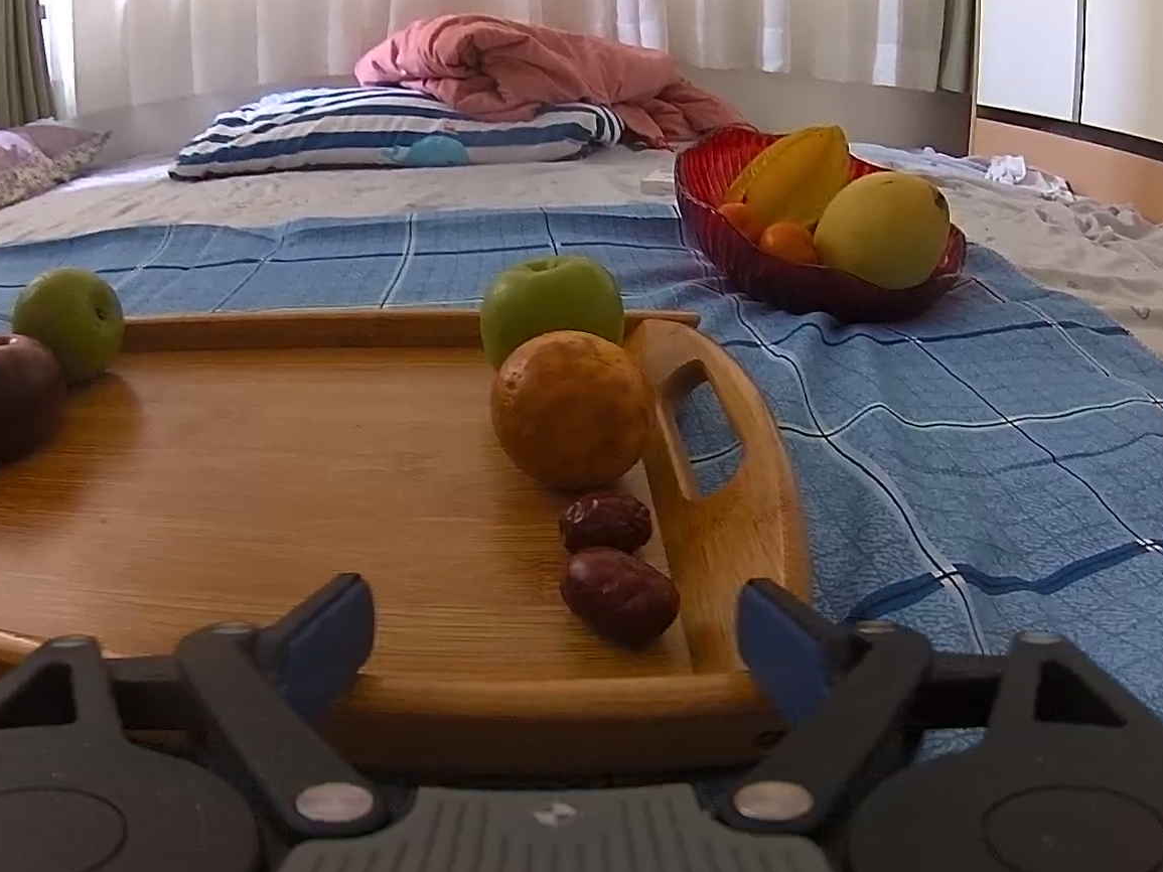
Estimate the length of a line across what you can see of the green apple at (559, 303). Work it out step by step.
Actual span ~ 5.6 cm
Edge pixels: (480, 318), (620, 293)
Span in the image = sqrt((620 - 480)**2 + (318 - 293)**2) = 142 px
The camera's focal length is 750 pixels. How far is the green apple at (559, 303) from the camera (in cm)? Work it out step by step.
Depth = focal length * actual span / span in the image = 750 * 5.6 / 142 = 29.6 cm
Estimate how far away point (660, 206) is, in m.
0.609
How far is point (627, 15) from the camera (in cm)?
147.4
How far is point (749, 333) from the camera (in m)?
0.393
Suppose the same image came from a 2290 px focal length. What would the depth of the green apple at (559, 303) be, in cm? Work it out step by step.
Depth = focal length * actual span / span in the image = 2290 * 5.6 / 142 = 90.3 cm
